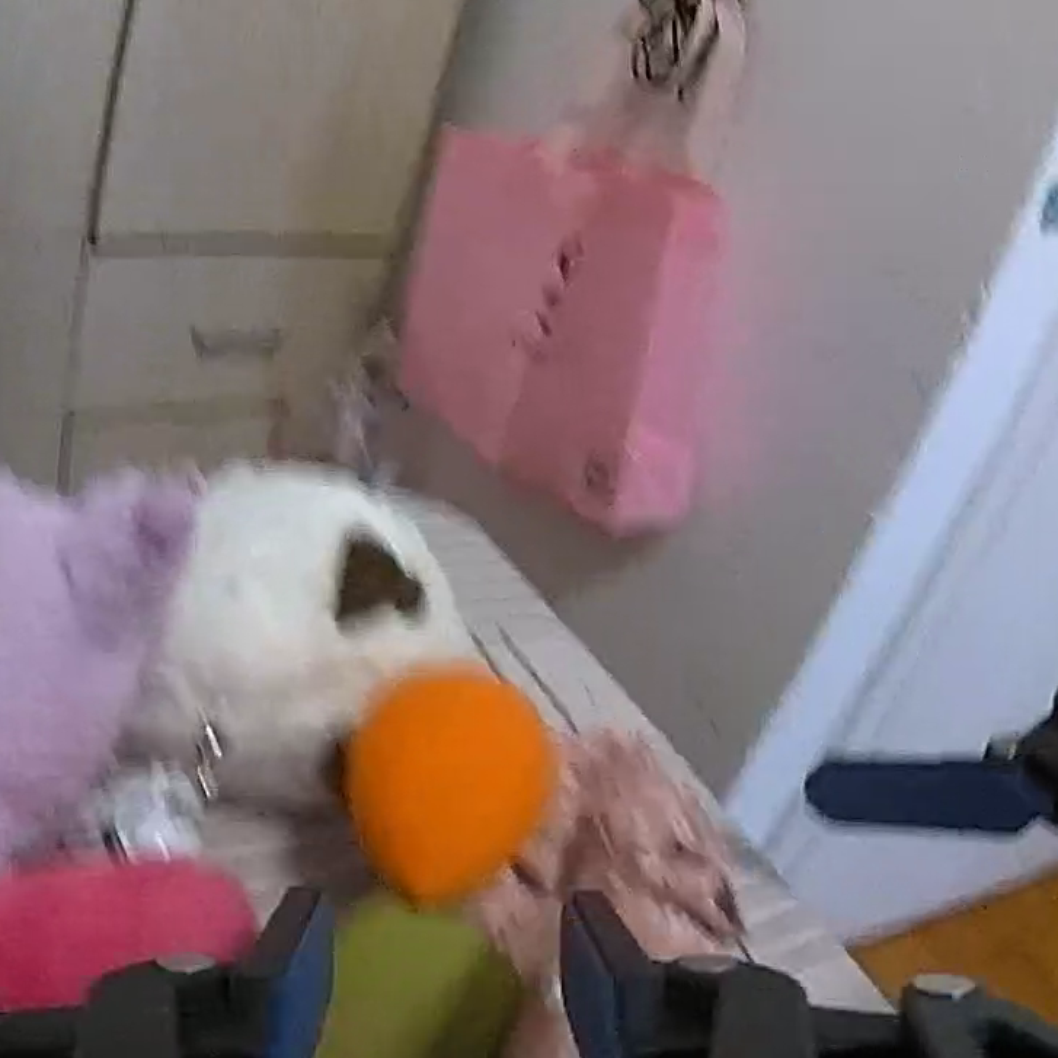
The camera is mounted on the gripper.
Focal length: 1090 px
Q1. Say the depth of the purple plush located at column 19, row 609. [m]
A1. About 0.188 metres

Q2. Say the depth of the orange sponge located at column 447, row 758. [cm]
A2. About 19.6 centimetres

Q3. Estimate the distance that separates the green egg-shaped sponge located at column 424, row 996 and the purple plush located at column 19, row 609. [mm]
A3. About 99 millimetres

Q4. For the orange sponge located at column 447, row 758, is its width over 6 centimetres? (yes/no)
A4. No

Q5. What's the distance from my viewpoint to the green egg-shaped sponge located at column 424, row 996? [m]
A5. About 0.176 metres

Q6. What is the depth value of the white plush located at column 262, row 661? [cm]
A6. About 20.9 centimetres

